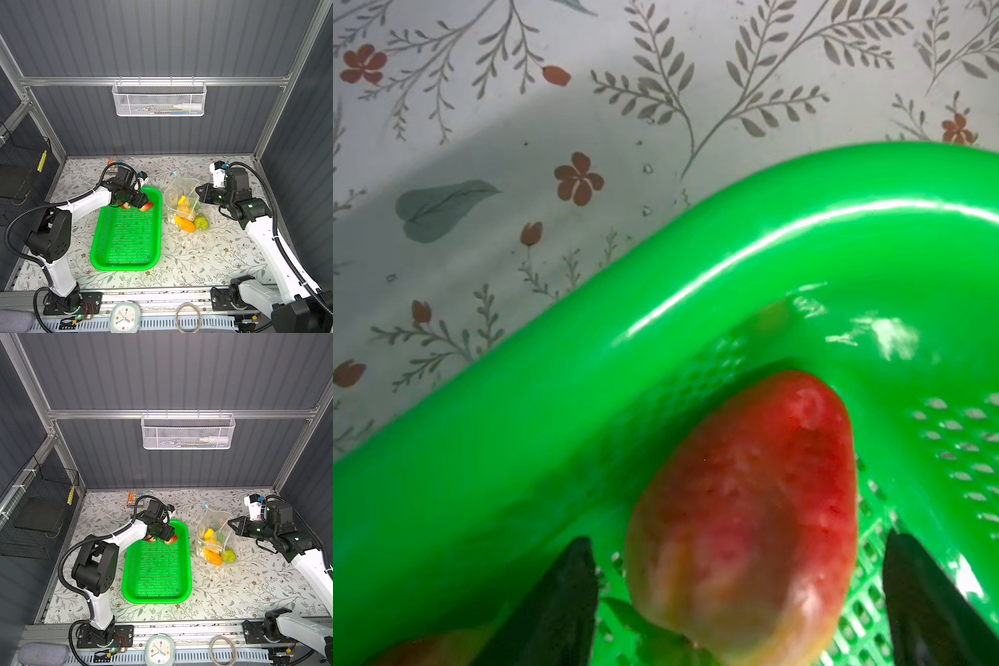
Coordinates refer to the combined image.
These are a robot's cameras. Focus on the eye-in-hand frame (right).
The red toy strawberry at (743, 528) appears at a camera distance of 0.113 meters.
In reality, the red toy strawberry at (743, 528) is 0.064 meters wide.
